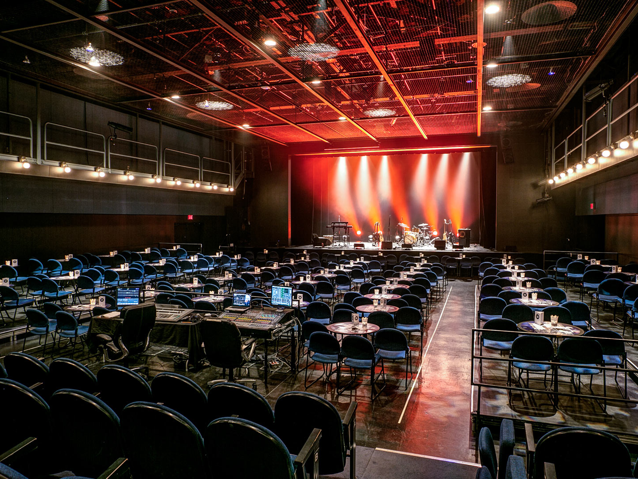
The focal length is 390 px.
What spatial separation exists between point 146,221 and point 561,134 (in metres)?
17.8

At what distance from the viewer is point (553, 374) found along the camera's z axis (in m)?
4.97

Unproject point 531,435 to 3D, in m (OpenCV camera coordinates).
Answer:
(1.45, 1.33, 2.62)

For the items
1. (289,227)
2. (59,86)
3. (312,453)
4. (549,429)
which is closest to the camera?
(312,453)

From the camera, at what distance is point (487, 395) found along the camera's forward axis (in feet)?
17.2

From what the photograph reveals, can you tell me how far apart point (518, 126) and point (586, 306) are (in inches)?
393

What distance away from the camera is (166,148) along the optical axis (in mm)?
15865

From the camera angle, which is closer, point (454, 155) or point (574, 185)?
point (574, 185)

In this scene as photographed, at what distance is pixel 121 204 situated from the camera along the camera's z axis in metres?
15.2

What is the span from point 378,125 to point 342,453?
496 inches

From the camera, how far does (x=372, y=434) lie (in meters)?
4.36

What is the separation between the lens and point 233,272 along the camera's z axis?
1269 cm

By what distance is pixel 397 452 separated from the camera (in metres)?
3.80

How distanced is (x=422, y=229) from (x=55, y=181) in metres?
15.4

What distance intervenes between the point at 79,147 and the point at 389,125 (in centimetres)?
1042

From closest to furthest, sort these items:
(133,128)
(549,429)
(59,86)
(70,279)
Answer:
(549,429) → (70,279) → (59,86) → (133,128)

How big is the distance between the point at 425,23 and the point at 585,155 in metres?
6.34

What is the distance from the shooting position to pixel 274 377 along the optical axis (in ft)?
19.9

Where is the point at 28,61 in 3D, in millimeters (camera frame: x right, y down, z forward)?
(-6787, -4166, 9490)

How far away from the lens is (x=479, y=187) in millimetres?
18789

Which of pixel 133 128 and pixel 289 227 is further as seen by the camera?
pixel 289 227

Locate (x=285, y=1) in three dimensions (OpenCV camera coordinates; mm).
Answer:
(-487, -3506, 5826)

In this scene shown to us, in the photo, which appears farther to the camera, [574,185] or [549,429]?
[574,185]
